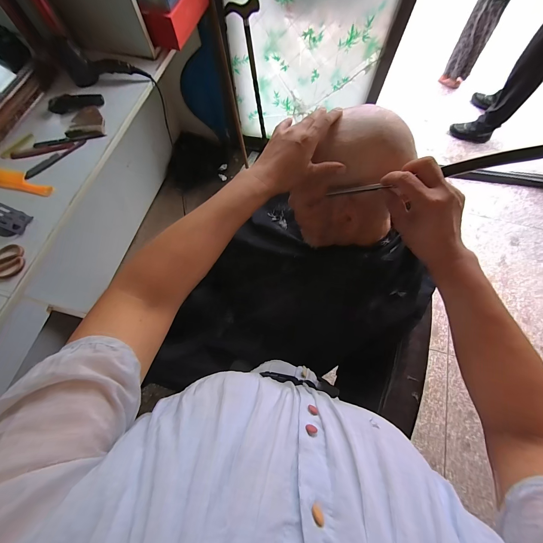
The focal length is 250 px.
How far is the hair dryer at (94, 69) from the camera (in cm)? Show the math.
Opposite edges: (52, 37), (151, 77)
Physical span: about 36.0 cm
Span in the image = sqrt((151 - 52)^2 + (77 - 37)^2) = 107 px
Depth = focal length * physical span / span in the image = 250 * 36.0 / 107 = 84.1 cm
